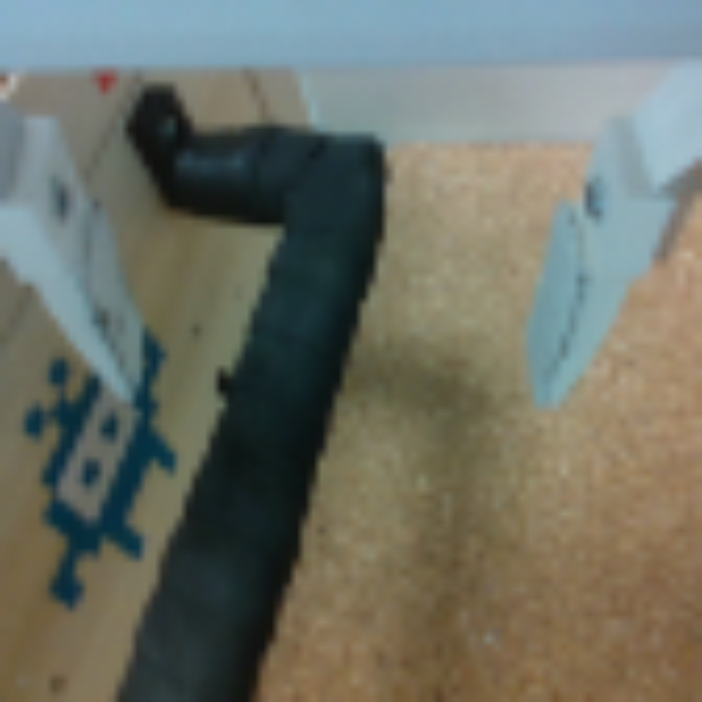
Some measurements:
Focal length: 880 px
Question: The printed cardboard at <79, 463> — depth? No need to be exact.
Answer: 27 cm

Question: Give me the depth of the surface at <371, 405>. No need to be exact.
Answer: 40 cm

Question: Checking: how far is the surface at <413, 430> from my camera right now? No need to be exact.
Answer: 39 cm

